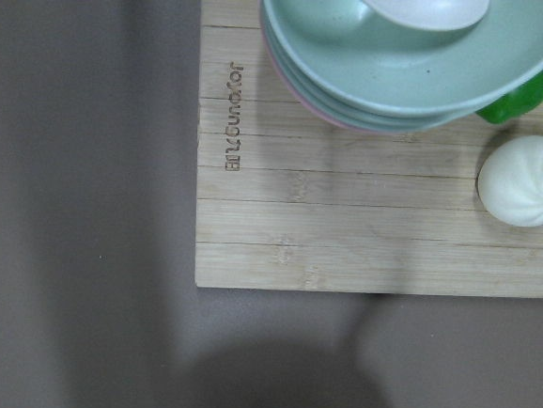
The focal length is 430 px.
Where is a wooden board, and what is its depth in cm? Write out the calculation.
Position in the image: (318, 215)
Opposite edges: (199, 144), (489, 151)
Size in pixels = sqrt((489 - 199)^2 + (151 - 144)^2) = 290 px
Real size: about 20.0 cm
Distance from the camera = focal length * real size / size in pixels = 430 * 20.0 / 290 = 29.7 cm
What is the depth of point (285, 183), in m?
0.300
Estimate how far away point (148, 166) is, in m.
0.307
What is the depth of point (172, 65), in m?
0.295
